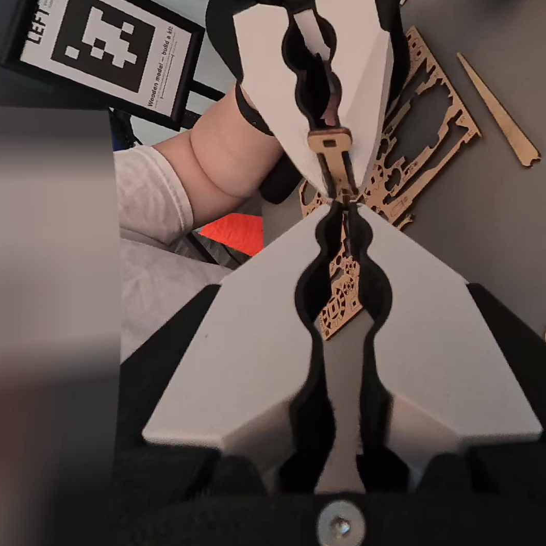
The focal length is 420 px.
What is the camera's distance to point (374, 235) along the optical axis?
0.359ft

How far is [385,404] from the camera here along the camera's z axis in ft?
0.229

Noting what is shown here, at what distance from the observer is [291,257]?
105 millimetres

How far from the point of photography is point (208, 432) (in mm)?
70

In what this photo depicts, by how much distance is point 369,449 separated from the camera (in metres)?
0.239

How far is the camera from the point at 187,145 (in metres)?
0.472

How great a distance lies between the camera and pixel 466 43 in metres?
0.231

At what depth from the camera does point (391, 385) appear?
71 millimetres

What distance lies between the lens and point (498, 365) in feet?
0.232
